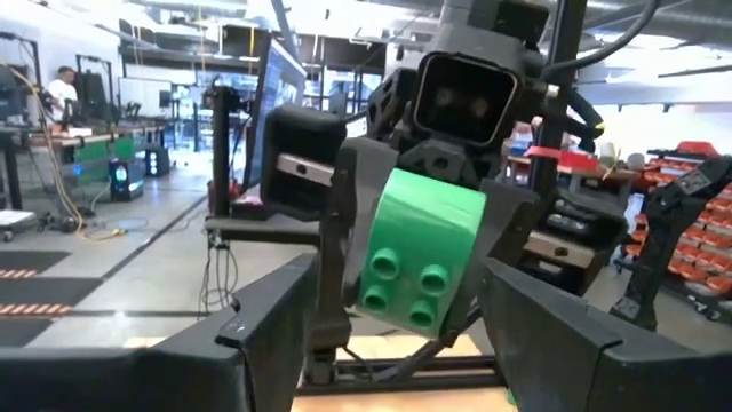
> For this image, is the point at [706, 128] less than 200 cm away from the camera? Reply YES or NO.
NO
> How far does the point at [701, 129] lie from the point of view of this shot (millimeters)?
Roughly 4088 mm from the viewpoint.
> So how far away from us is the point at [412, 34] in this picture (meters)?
Depth: 4.872 m.
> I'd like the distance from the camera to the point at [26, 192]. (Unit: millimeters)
It's about 3606 mm away.
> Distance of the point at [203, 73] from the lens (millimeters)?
Depth: 5027 mm.
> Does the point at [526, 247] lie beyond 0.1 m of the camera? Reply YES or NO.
YES
